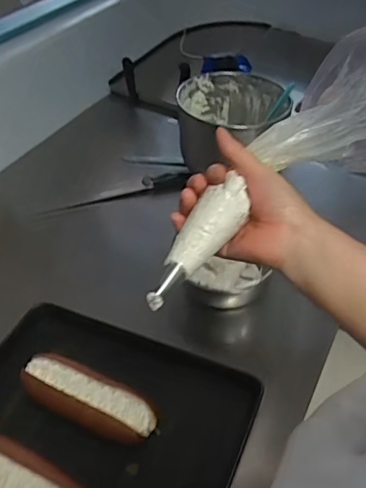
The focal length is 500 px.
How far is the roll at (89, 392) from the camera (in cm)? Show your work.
Edge pixels: (25, 365), (155, 429)
Real span ~ 20.3 cm
Span in pixels = sqrt((155 - 25)**2 + (429 - 365)**2) = 145 px
Depth = focal length * real span / span in pixels = 500 * 20.3 / 145 = 70.0 cm
